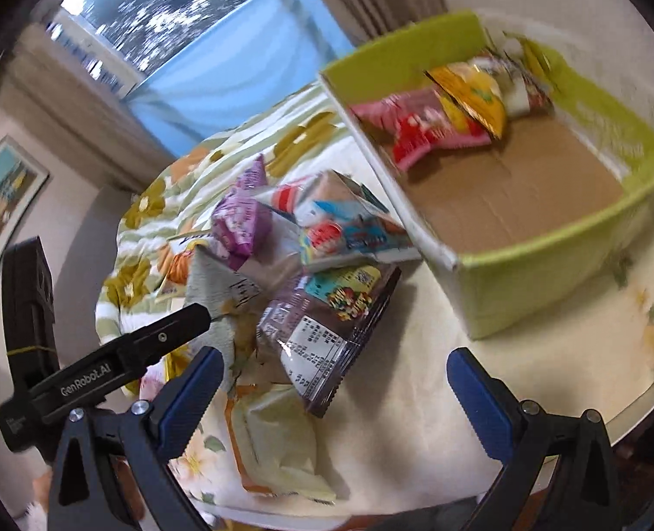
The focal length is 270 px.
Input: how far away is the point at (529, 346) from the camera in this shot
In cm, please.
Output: 14.8 centimeters.
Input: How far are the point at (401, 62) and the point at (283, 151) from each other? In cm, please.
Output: 61.9 centimeters.
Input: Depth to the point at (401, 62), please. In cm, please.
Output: 25.6 centimeters.
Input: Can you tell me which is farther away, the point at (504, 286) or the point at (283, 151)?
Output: The point at (283, 151).
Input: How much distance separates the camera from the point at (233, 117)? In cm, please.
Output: 135.6 centimeters.
